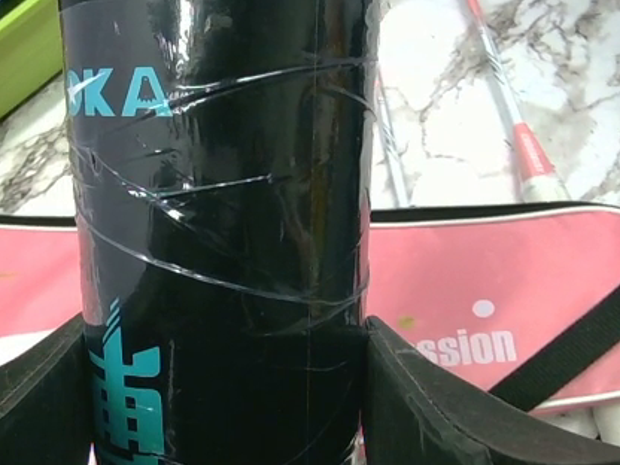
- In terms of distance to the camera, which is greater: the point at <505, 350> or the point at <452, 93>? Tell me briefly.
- Probably the point at <452, 93>.
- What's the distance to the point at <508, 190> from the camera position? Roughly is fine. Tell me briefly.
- It's roughly 15 in from the lens.
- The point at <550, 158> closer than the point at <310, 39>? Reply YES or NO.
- NO.
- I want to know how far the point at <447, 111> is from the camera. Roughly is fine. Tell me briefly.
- Depth: 16 in.
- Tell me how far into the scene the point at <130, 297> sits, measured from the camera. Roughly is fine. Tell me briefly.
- The camera is 4 in from the point at <130, 297>.
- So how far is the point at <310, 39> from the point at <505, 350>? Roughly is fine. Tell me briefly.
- My estimate is 9 in.
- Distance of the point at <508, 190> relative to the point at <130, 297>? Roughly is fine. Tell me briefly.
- Looks like 13 in.
